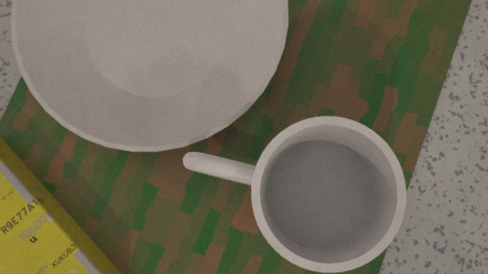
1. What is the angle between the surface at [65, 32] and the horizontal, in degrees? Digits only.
26
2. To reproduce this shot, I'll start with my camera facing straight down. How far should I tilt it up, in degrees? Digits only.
8
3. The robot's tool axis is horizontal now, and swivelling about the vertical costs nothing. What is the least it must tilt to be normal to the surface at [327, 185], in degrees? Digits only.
90
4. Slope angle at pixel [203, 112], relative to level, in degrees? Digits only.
35
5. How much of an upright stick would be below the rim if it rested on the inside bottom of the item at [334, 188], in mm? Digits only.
56
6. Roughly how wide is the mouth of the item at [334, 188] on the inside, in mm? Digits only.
69
